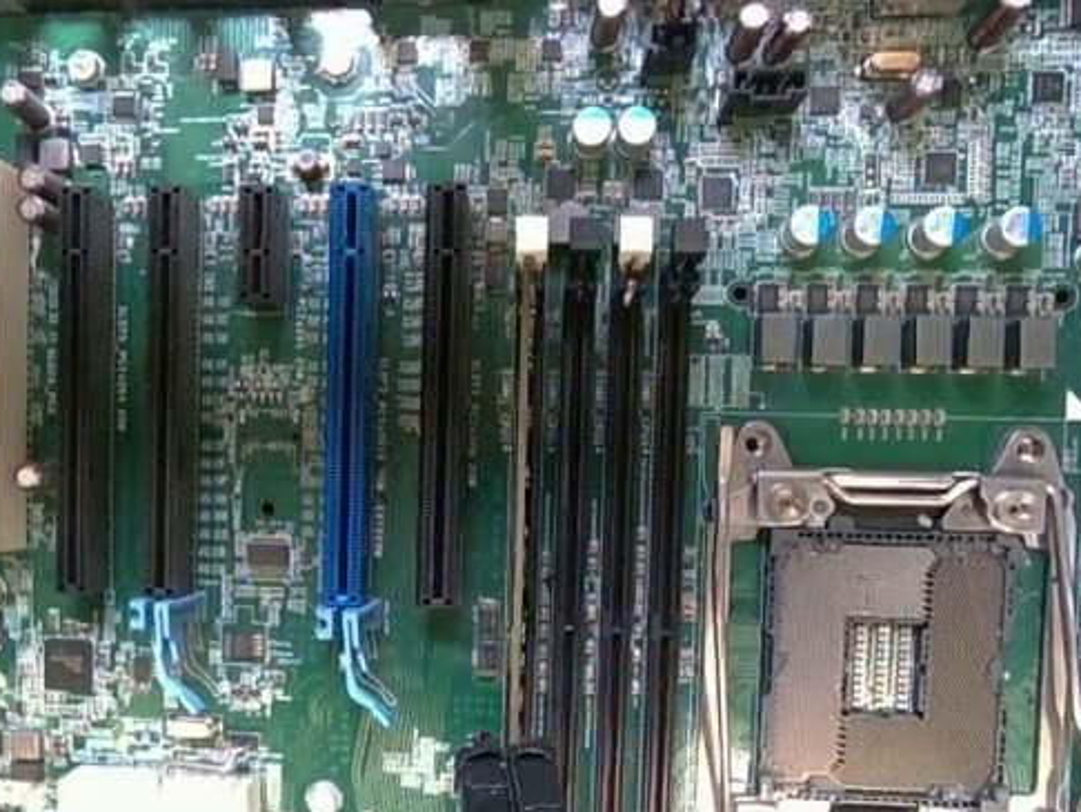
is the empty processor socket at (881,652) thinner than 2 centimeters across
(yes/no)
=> no
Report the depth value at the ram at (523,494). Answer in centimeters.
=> 19.1
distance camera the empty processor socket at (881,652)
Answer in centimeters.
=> 18.6
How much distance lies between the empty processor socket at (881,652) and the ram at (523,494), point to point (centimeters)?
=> 8.3
